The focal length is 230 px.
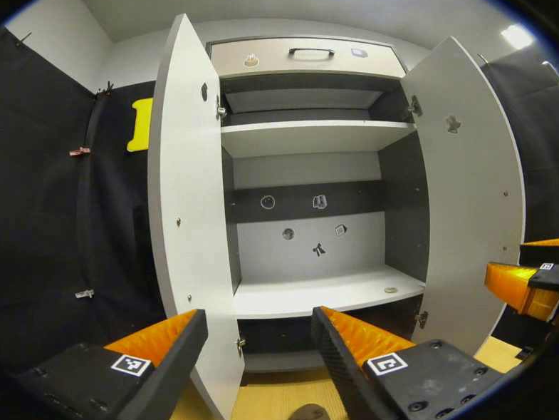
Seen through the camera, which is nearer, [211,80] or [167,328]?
[167,328]

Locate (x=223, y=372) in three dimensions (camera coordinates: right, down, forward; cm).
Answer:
(-8.3, 30.8, 27.9)

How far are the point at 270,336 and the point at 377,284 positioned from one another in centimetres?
34.8

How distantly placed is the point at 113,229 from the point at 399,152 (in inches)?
43.62

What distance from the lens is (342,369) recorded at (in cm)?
7.6

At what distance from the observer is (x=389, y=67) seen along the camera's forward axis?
45.3cm

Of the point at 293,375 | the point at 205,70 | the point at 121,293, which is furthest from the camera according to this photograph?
the point at 121,293

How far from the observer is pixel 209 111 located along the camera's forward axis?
363 millimetres

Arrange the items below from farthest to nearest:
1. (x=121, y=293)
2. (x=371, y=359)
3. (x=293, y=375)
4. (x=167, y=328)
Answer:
(x=121, y=293) > (x=293, y=375) > (x=167, y=328) > (x=371, y=359)

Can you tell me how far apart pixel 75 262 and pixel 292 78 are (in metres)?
1.08

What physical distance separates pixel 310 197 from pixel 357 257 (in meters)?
0.27

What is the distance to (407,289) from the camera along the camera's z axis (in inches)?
17.80

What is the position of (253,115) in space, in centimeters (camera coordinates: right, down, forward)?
(-8.2, -35.2, 68.9)

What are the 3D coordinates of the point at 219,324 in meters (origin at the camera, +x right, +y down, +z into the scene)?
(-0.091, 0.209, 0.315)

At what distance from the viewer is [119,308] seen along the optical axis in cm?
74.7

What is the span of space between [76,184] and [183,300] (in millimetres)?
937

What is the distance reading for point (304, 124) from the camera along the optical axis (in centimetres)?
46.6

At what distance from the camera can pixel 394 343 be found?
3.41 inches

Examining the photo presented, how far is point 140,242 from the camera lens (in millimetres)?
832

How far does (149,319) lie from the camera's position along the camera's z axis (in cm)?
80.3

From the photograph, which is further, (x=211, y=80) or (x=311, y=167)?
(x=311, y=167)

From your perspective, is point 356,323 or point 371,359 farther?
point 356,323

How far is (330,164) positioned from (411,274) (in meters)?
0.45
